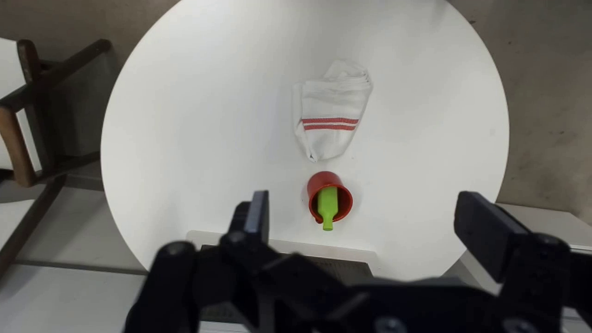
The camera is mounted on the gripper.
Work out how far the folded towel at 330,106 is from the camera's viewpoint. 681 mm
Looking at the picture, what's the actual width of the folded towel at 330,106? 182 mm
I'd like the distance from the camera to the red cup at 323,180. 722 mm
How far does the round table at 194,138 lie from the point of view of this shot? 719 mm
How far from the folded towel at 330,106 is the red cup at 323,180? 156 mm
